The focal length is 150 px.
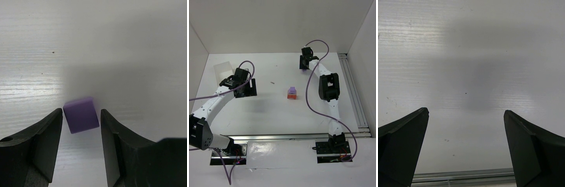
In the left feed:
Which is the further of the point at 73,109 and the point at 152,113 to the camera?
the point at 152,113

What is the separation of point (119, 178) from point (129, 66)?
0.359 feet

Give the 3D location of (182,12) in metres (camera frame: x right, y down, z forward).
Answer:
(0.085, -0.077, 0.148)

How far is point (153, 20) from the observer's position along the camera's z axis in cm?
14.8

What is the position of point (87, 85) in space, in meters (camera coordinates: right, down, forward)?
(-0.006, -0.009, 0.156)

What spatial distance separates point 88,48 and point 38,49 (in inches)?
1.94

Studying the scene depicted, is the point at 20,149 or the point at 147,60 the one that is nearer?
the point at 20,149

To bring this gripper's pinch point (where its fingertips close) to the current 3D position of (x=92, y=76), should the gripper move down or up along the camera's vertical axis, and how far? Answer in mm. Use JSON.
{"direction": "up", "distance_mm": 35}

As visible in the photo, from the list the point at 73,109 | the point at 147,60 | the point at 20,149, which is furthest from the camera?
the point at 147,60

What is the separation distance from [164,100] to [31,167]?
0.141 meters

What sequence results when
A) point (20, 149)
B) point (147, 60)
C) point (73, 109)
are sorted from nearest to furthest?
point (20, 149)
point (73, 109)
point (147, 60)

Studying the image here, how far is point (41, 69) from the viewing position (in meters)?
0.151

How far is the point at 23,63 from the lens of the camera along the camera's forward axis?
0.149 meters

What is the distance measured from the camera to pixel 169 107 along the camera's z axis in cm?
16.3

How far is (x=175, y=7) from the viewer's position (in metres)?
0.147

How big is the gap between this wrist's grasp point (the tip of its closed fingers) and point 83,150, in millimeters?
48

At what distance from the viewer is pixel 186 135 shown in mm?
169

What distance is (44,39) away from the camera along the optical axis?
0.481 ft

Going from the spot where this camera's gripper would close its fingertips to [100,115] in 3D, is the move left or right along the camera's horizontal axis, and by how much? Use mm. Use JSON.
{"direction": "right", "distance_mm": 19}

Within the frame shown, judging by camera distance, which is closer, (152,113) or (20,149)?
(20,149)

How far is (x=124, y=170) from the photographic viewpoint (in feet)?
0.202

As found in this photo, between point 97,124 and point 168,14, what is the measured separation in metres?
0.125

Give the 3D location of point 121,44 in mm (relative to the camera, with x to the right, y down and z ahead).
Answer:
(27, -48, 151)

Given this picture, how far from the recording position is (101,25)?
14.7 centimetres

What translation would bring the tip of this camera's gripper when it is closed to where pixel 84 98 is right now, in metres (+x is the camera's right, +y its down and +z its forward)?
(0.002, -0.013, 0.008)

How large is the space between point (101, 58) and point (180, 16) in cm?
8.6

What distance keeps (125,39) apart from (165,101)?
2.99 inches
